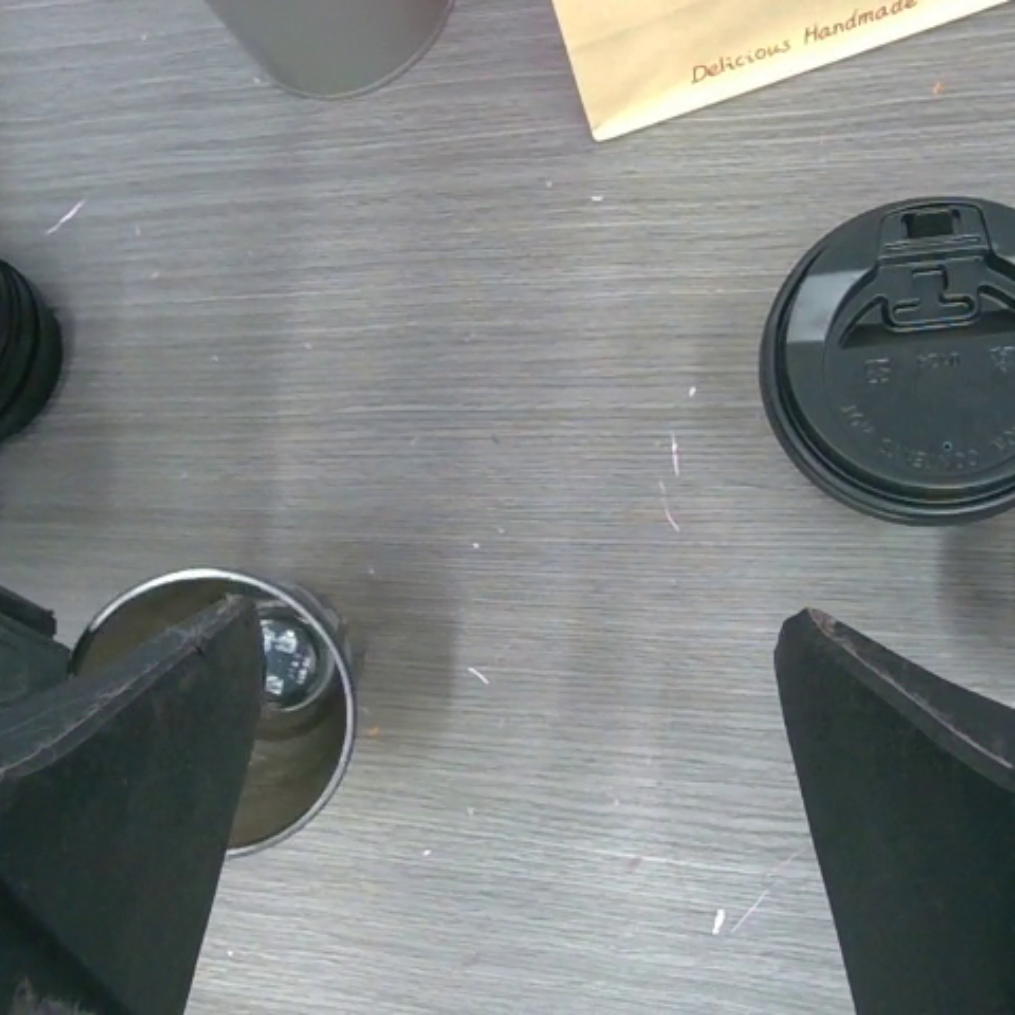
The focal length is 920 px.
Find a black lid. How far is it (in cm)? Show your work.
Location: (937, 360)
Edge pixels: (937, 197), (937, 523)
Size in pixels = 523 - 197 = 326 px
Actual size ≈ 8.4 cm
Distance from the camera = focal length × actual size / size in pixels = 920 × 8.4 / 326 = 23.7 cm
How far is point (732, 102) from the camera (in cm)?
36.6
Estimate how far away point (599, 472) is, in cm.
35.7
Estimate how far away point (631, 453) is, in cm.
35.6
